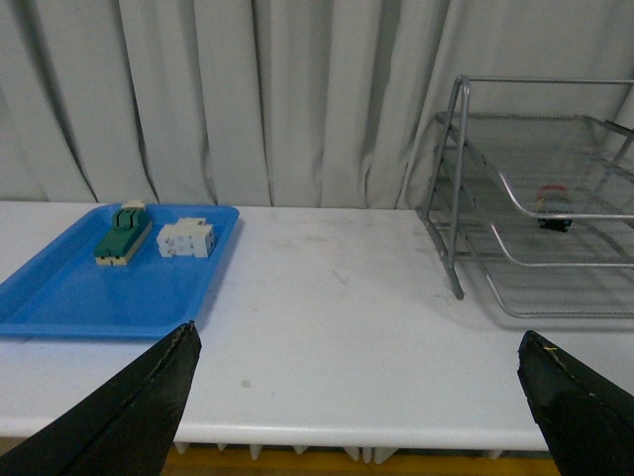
- the blue tray at pixel 90,287 depth: 21 in
- the green-topped block at pixel 123,234 camera depth: 24 in
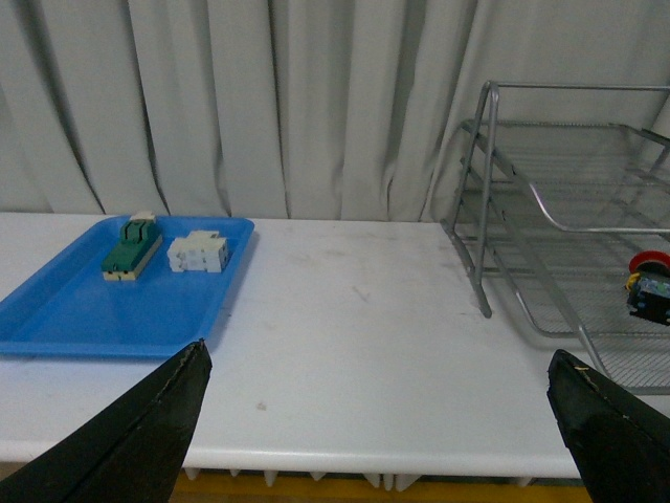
- the green-topped beige block at pixel 132,247 depth: 24 in
- the flat blue plastic tray at pixel 73,308 camera depth: 21 in
